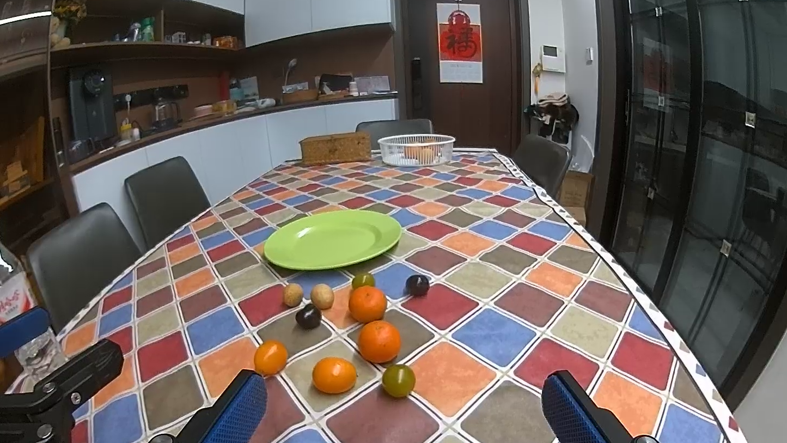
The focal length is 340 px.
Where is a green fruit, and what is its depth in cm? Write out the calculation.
Pixel: (398, 380)
Opposite edges: (381, 381), (415, 381)
Size in pixels = 415 - 381 = 34 px
Real size ~ 2.8 cm
Depth = focal length * real size / size in pixels = 340 * 2.8 / 34 = 28.0 cm
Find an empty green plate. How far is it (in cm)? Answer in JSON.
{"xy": [333, 238], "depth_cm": 54.5}
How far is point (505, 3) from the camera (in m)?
1.914
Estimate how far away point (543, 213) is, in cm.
63.0
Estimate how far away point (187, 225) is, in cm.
69.5
